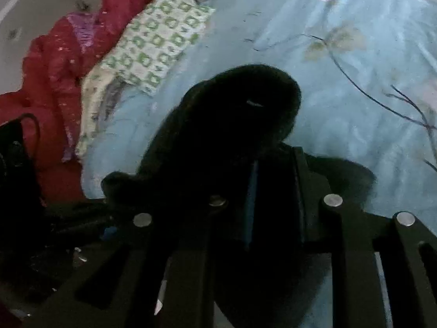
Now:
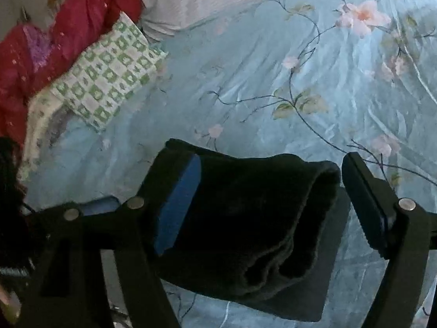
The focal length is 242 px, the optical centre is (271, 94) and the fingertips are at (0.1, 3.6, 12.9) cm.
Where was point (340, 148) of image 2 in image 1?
[376, 99]
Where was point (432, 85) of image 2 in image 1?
out of view
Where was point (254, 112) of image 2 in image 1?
[284, 55]
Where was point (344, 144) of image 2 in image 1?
[382, 92]
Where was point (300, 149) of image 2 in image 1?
[326, 100]
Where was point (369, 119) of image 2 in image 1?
[420, 56]
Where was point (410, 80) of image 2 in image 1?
out of view
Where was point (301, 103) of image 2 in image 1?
[335, 40]
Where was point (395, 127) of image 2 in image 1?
out of view
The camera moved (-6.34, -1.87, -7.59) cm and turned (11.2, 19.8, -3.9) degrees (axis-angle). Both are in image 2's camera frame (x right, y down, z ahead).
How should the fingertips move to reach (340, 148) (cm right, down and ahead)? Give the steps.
Match in image 1: (376, 99)
Lens distortion: small
Corrected for the turn = (376, 99) rotated by (-11.2, -19.8, 3.9) degrees = (286, 149)
Disparity in x = 286 - 340 = -54 px
Pixels from centre = 286 - 271 = 15 px
Depth = (focal length × move right - pixels from centre × move ahead) / disparity = (242 × (-6.34) - 15 × (-7.59)) / (-54) = (-1534.28 - (-113.85)) / (-54) = -1420.43 / (-54) = 26.3 cm
Right of the camera ≈ 8.0 cm
Down from the camera ≈ 6.3 cm
From the fingertips = (right, down, depth) - fingertips = (8.0, 6.3, 26.3) - (0.1, 3.6, 12.9) = (7.9, 2.7, 13.4) cm
Between the fingers? no
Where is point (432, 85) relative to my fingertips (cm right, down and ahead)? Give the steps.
Match in image 1: out of view, so can't triangulate
Depth by eye ≈ 25.6 cm
Right of the camera ≈ 20.3 cm
Down from the camera ≈ -1.0 cm
From the fingertips = (right, down, depth) - fingertips = (20.3, -1.0, 25.6) - (0.1, 3.6, 12.9) = (20.2, -4.6, 12.7) cm
Between the fingers? no
